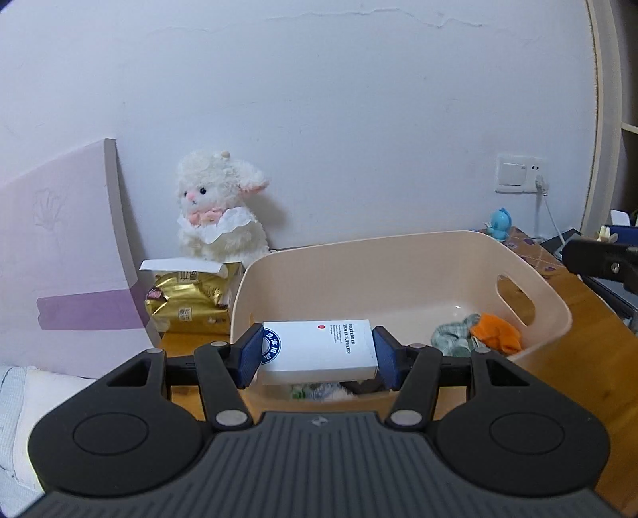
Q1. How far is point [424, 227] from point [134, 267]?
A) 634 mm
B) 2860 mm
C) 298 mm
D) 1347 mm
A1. A)

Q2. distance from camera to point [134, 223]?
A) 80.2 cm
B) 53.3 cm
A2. B)

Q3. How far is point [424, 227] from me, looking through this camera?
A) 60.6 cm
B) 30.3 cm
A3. A)

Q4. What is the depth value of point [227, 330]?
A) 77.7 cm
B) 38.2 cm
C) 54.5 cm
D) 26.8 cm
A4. B)

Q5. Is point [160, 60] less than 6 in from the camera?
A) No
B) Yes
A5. A)

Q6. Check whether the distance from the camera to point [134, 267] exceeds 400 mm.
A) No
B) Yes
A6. B)

